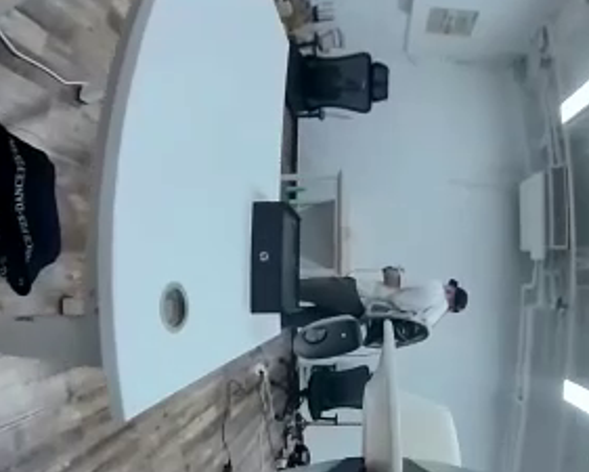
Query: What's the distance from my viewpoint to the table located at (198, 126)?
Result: Maybe 1.6 feet.
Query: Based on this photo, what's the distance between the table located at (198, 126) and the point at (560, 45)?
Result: That's roughly 12.8 feet.
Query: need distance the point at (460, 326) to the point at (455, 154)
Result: 6.6 feet or so.
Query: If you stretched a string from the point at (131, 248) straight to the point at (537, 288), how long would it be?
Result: Around 11.2 feet.
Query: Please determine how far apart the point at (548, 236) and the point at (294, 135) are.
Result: Looks like 9.8 feet.
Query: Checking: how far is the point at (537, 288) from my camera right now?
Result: Close to 8.3 feet.
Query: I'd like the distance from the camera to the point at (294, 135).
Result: About 12.6 feet from the camera.
